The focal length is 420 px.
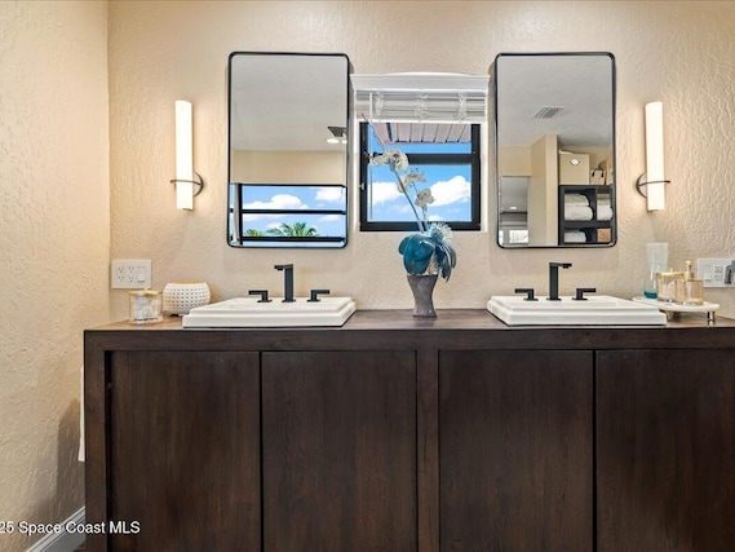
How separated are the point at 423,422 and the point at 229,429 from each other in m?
0.59

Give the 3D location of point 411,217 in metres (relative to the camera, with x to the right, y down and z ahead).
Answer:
(0.19, -0.25, 1.80)

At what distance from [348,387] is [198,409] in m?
0.47

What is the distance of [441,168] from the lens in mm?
1802

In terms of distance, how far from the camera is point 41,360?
1476 millimetres

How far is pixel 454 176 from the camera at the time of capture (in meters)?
1.80

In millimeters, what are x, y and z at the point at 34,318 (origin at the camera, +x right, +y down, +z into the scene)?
(-1105, 142, 1438)

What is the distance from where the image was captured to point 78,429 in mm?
1650

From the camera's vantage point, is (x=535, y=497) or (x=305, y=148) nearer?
(x=535, y=497)

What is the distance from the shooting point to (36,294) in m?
1.44

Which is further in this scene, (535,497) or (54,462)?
(54,462)

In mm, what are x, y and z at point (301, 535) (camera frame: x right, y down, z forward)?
(-202, 801, 1314)

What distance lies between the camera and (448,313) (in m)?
1.65

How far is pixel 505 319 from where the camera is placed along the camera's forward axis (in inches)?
54.3

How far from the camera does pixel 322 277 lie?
5.93 feet

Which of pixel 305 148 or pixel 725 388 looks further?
pixel 305 148

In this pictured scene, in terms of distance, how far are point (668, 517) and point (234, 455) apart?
4.43ft

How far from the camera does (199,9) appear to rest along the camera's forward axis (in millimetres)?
1801

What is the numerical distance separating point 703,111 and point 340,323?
5.71 ft

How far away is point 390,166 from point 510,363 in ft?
2.96

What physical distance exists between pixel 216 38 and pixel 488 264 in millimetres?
1492
